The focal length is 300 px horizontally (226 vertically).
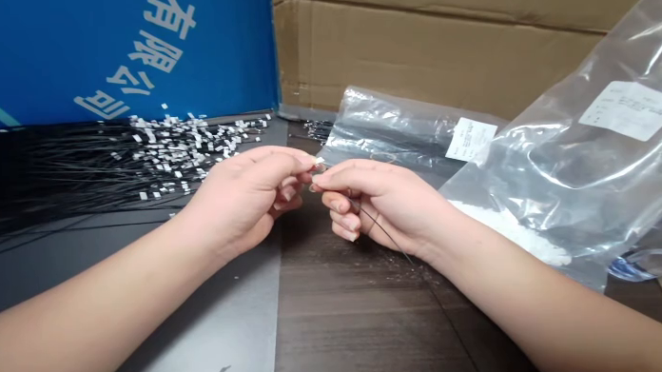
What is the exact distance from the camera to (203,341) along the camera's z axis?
22.1 cm

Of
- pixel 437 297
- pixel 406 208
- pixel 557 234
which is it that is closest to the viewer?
pixel 406 208

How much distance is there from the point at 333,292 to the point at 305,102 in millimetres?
339

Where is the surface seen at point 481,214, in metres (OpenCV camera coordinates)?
(0.170, 0.043, 0.332)

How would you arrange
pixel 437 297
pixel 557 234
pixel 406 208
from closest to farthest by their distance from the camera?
pixel 406 208
pixel 437 297
pixel 557 234

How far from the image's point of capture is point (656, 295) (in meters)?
0.27

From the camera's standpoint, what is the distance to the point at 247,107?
47.3cm

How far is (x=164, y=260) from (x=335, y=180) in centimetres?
14.1

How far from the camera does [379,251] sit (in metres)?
0.30

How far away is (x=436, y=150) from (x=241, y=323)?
337 mm

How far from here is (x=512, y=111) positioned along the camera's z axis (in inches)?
16.63

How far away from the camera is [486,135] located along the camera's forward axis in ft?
1.30

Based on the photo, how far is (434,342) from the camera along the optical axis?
0.741 ft

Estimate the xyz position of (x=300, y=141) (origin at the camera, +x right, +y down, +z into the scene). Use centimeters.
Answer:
(-4.2, -8.0, 44.5)

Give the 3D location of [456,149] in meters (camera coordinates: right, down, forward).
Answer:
(0.160, -0.059, 0.388)

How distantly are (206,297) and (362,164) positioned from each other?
205 mm

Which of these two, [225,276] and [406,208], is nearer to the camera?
[406,208]

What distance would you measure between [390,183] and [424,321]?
15.9 cm

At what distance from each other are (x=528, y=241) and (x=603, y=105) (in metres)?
0.18

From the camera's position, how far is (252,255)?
0.945 feet

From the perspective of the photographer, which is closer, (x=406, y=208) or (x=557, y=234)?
(x=406, y=208)

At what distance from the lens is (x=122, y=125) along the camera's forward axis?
37.6 centimetres

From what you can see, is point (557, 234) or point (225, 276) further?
point (557, 234)
